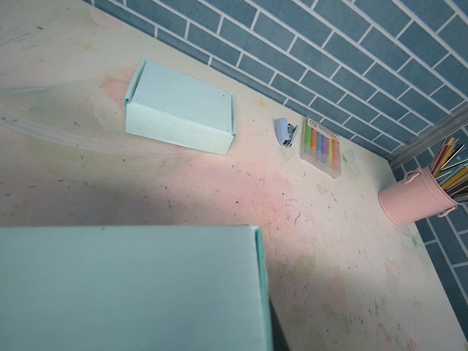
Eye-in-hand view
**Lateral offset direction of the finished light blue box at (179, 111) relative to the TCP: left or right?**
It's left for the finished light blue box at (179, 111).

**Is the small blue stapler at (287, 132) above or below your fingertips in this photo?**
In the photo, the small blue stapler at (287, 132) is above the fingertips.

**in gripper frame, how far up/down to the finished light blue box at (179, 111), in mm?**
In the end effector's frame, the vertical correction needed to align with the finished light blue box at (179, 111) is 46 mm up.

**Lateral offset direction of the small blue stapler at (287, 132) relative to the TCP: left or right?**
It's right for the small blue stapler at (287, 132).

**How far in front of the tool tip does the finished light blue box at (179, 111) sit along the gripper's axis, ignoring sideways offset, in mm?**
239 mm in the pointing direction.

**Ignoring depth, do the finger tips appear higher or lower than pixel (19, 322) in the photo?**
In the photo, the finger tips appear higher than pixel (19, 322).

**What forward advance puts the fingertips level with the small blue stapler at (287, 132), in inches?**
14.0 in or so.

